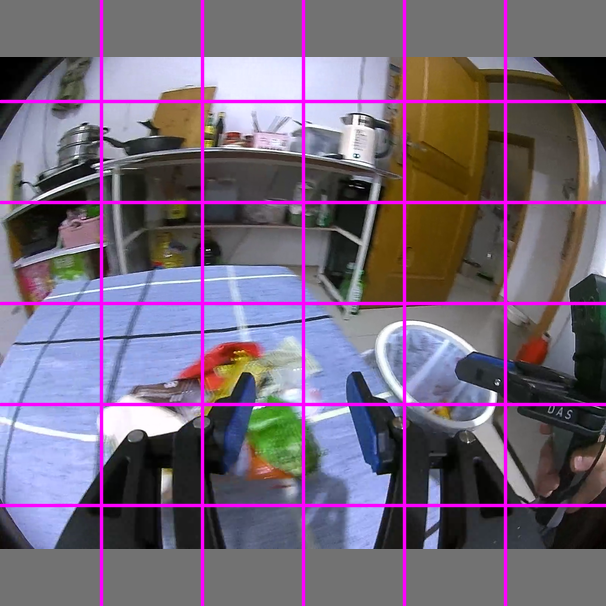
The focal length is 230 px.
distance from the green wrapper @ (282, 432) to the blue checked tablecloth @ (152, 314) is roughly 10 inches
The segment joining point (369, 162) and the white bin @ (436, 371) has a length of 31 inches.
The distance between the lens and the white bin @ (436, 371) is 16 inches.
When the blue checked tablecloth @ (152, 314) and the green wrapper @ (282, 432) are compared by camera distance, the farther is the blue checked tablecloth.
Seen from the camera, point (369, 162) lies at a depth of 29 inches.
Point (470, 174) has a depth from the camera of 37 inches.
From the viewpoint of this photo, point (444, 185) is 37 inches away.
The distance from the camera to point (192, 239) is 41 inches.
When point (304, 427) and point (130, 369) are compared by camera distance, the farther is point (130, 369).
